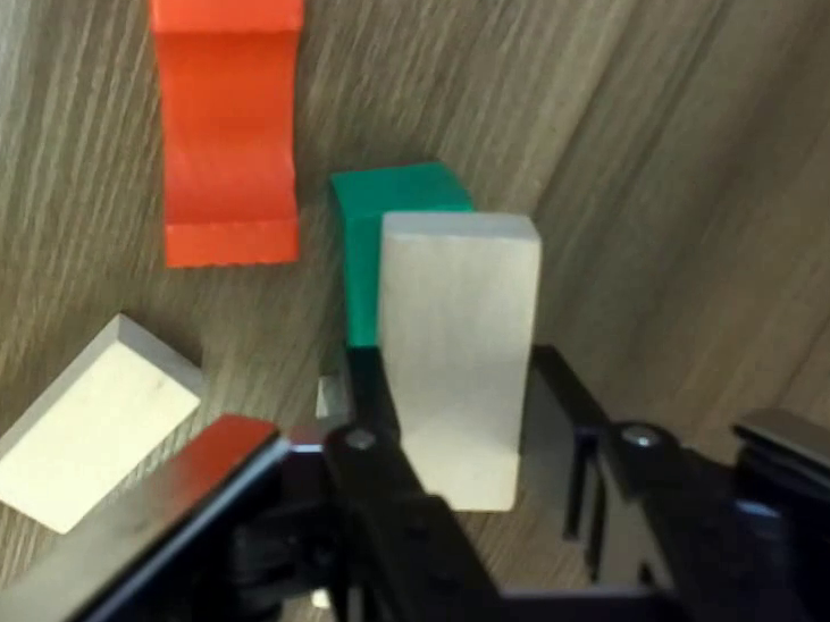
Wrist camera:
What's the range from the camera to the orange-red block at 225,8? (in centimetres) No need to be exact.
17 cm
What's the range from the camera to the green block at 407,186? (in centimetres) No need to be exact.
20 cm
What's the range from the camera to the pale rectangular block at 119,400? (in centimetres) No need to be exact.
23 cm
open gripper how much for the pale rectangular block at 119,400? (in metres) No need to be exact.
0.03 m
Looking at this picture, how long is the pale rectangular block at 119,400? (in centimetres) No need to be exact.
7 cm
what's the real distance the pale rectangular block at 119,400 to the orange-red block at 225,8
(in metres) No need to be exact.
0.11 m
